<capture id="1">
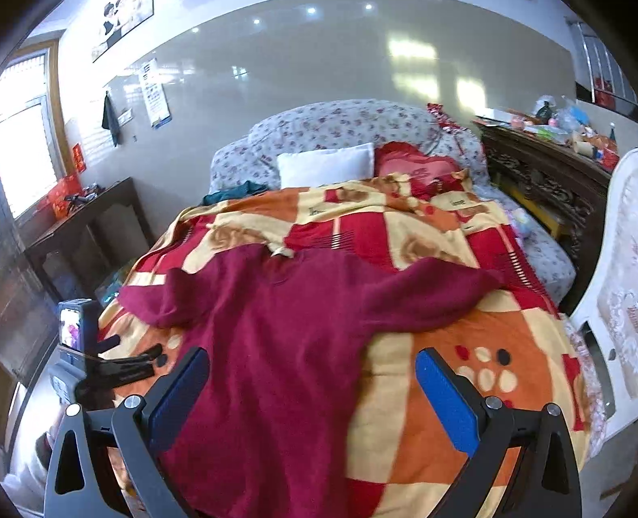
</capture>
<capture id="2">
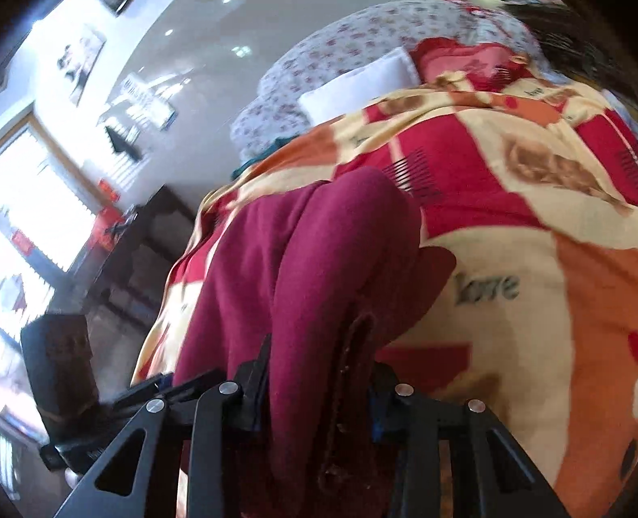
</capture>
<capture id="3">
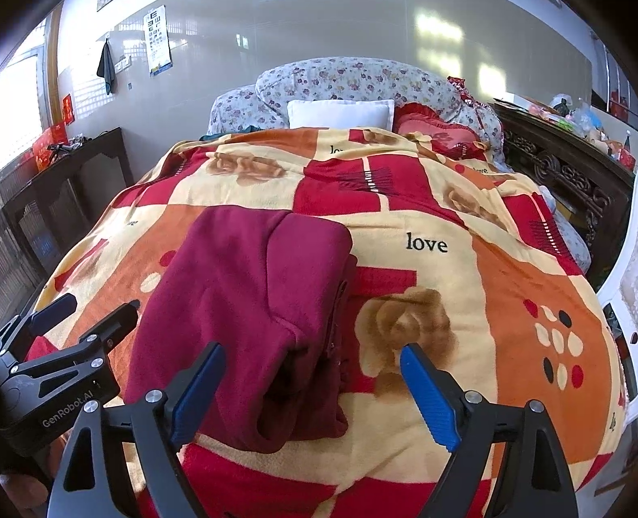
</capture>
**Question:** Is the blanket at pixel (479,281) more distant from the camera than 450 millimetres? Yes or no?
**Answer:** no

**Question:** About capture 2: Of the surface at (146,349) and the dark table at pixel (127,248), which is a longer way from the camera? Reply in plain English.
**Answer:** In terms of distance to the camera, between the surface at (146,349) and the dark table at pixel (127,248) the larger belongs to the dark table at pixel (127,248).

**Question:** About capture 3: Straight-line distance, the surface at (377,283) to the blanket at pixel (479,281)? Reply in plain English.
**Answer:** The surface at (377,283) and the blanket at pixel (479,281) are 138 millimetres apart.

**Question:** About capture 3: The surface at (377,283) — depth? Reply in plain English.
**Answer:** The camera sees the surface at (377,283) at a depth of 271 millimetres.

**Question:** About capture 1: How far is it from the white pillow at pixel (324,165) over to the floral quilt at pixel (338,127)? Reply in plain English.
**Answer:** The distance separating the white pillow at pixel (324,165) and the floral quilt at pixel (338,127) is roughly 214 millimetres.

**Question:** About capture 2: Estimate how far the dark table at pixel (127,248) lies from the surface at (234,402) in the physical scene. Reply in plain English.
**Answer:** Between the surface at (234,402) and the dark table at pixel (127,248), the distance is 1791 millimetres.

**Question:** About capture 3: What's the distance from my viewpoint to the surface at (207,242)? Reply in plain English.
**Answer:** The estimated depth of the surface at (207,242) from the camera is 248 millimetres.

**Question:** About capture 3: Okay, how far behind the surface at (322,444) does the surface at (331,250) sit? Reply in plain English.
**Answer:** The depth gap between the surface at (322,444) and the farther surface at (331,250) is 59 millimetres.

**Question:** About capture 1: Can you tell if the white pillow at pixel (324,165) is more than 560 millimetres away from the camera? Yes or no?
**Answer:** yes

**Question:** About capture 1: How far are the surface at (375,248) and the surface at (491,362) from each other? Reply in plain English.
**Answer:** The direct distance between the surface at (375,248) and the surface at (491,362) works out to 339 millimetres.

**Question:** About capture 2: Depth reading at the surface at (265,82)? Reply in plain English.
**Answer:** The image puts the surface at (265,82) at a depth of 800 millimetres.

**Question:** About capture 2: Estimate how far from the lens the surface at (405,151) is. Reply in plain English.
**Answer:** The surface at (405,151) is at a depth of 345 millimetres.

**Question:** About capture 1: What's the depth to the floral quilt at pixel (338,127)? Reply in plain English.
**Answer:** The distance between the camera and the floral quilt at pixel (338,127) comes out to 981 millimetres.

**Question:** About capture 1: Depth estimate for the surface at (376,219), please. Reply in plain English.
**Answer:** The z-distance from the camera to the surface at (376,219) is 607 millimetres.

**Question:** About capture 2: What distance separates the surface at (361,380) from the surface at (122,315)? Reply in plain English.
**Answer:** A string stretched from the surface at (361,380) to the surface at (122,315) would measure 2496 millimetres.

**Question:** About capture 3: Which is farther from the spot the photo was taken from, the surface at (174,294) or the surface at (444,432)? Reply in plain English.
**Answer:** Out of the surface at (174,294) and the surface at (444,432), the one further from the camera is the surface at (174,294).

